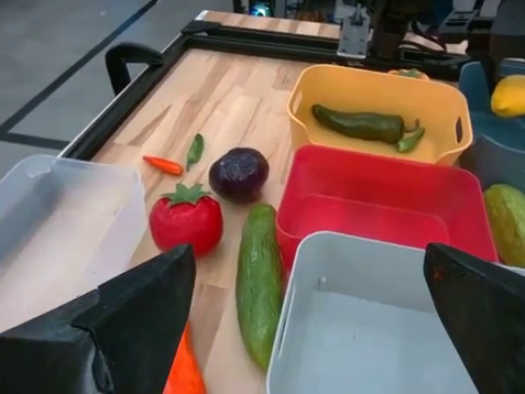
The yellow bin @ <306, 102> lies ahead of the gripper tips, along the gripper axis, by 43 cm.
